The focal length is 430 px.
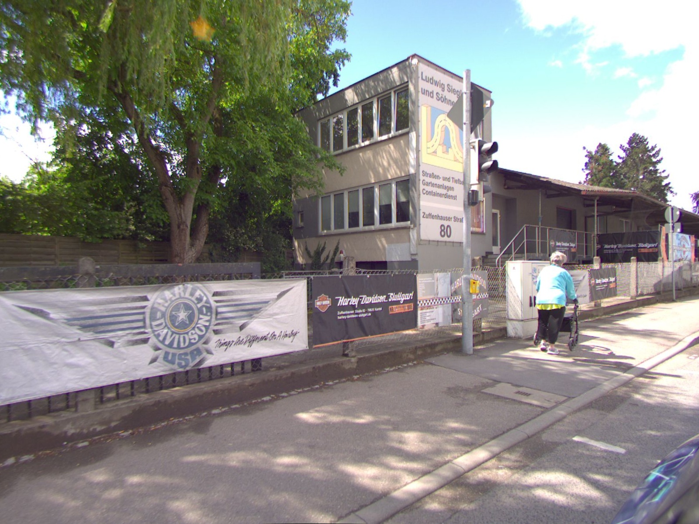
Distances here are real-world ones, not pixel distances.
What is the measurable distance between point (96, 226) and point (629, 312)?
14481mm

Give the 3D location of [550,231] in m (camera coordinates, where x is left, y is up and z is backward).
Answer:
(-8.05, 1.19, -18.15)

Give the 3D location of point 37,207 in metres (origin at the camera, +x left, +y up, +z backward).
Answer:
(8.10, 1.35, -10.66)

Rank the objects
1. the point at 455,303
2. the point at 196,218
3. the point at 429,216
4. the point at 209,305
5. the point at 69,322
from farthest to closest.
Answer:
the point at 429,216, the point at 196,218, the point at 455,303, the point at 209,305, the point at 69,322

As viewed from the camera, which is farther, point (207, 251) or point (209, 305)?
point (207, 251)

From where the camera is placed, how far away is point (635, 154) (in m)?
74.0

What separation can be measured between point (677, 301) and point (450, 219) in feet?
25.2

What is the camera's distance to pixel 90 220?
37.7 ft

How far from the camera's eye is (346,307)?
5.47 metres

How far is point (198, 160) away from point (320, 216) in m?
6.79

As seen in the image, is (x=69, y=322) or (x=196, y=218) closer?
(x=69, y=322)

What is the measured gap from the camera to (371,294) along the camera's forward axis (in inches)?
228

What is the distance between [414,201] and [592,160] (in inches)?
3033

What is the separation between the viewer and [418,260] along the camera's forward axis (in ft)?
49.7

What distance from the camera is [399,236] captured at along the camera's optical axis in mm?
15730

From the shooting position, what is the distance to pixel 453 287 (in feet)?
23.3

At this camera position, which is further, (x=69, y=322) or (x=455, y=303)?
(x=455, y=303)

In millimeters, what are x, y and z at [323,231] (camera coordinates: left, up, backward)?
(1173, 1277, -18928)

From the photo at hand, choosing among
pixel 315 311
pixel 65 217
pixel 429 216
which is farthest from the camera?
pixel 429 216

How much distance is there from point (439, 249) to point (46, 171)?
44.8ft

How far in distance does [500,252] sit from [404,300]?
1270cm

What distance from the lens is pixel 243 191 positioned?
1782cm

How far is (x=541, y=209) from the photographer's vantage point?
2161 centimetres
